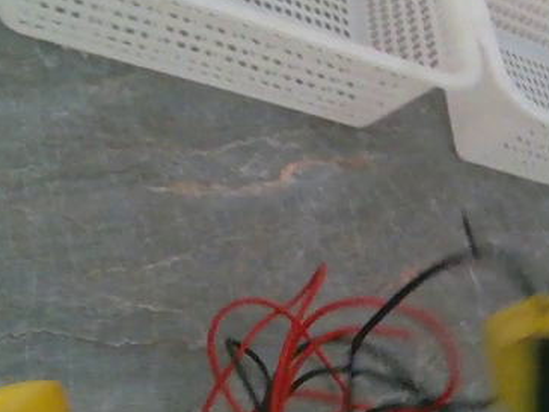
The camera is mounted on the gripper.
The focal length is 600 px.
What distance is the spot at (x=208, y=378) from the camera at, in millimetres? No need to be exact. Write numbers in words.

three hundred thirty-one millimetres

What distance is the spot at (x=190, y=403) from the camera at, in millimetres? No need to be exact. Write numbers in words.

three hundred twenty-one millimetres

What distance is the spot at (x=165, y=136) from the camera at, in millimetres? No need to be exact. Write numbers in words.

four hundred four millimetres

